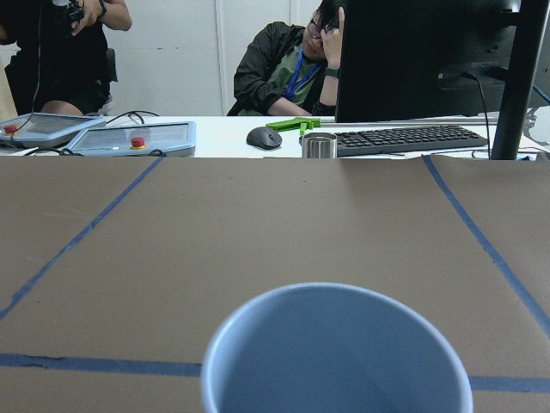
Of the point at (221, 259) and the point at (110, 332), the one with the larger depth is the point at (221, 259).
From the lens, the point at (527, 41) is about 58.9 cm away.
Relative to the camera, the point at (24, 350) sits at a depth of 26.9 cm.
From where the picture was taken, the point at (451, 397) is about 12.8 cm away.
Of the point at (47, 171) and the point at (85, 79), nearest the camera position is the point at (47, 171).
